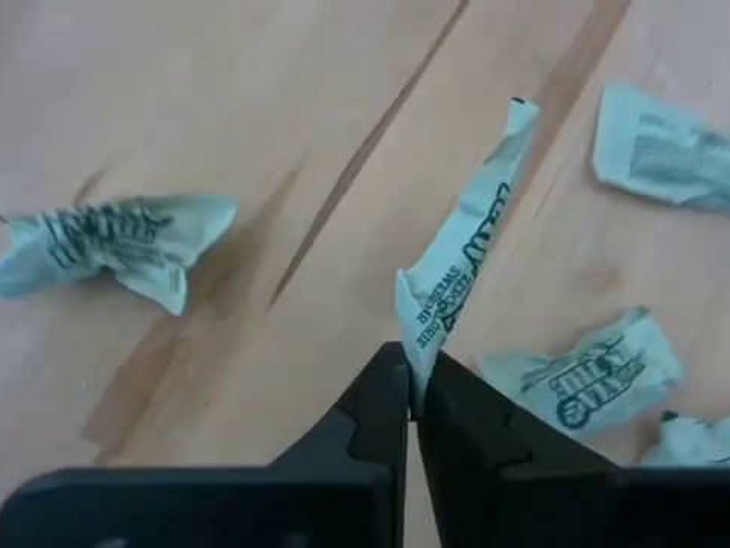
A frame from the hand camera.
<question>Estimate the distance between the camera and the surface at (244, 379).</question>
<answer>around 12.4 cm</answer>
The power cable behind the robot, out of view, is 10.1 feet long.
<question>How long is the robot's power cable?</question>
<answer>10.1 feet</answer>
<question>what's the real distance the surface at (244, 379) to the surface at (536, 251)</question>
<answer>around 8.7 cm</answer>
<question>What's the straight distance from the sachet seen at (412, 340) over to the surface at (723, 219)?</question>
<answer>around 11.9 cm</answer>
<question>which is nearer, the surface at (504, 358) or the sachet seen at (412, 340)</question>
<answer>the sachet seen at (412, 340)</answer>
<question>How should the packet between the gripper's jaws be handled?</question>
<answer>Hold it gently by its end so the thin paper doesn't tear.</answer>
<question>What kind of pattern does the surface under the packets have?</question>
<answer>Wood grain with darker streaks</answer>
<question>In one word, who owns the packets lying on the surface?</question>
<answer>Unknown</answer>
